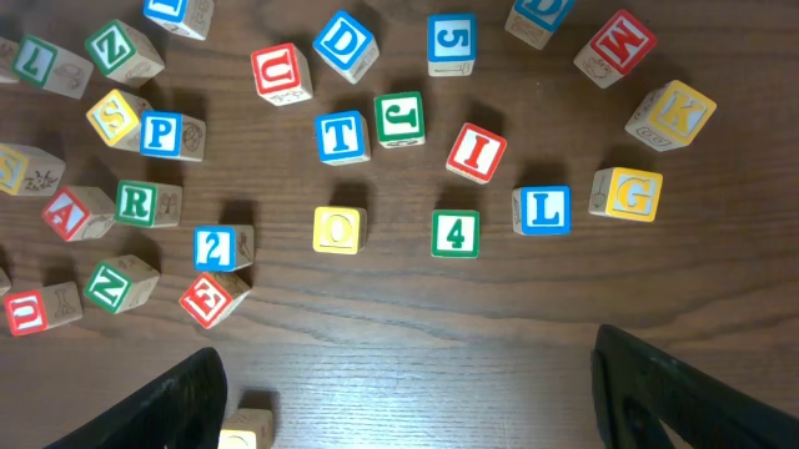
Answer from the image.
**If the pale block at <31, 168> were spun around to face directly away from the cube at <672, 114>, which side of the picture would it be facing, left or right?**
left

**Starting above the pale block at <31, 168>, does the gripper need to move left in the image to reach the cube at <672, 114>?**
no

